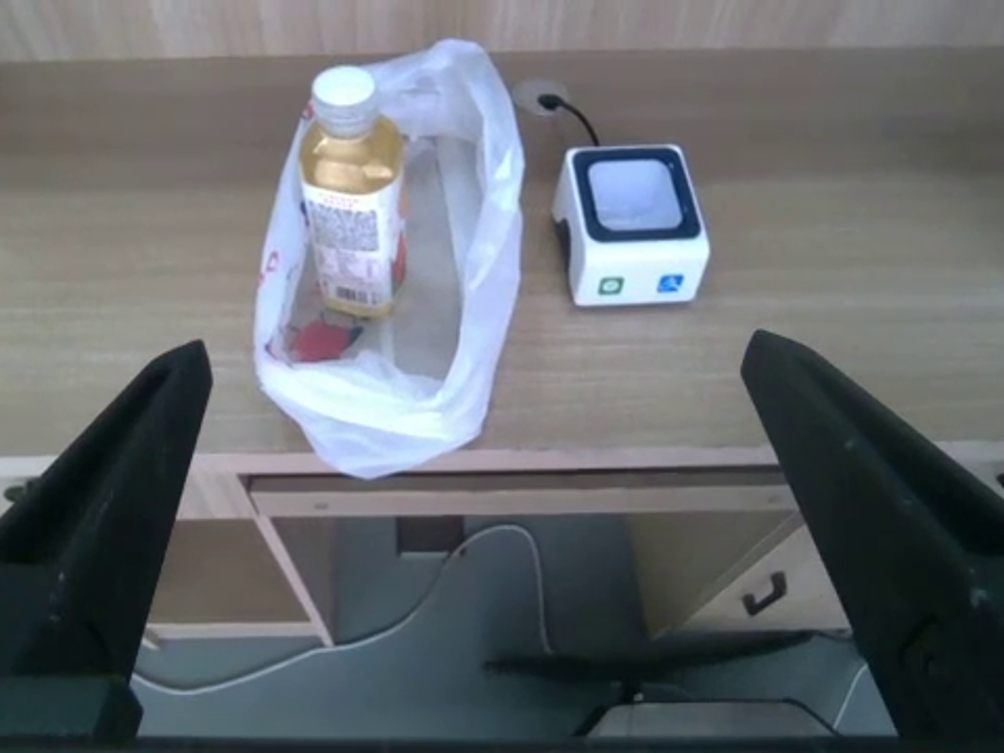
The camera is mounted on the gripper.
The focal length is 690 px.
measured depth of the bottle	41.7 cm
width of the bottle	6.1 cm
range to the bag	39.2 cm
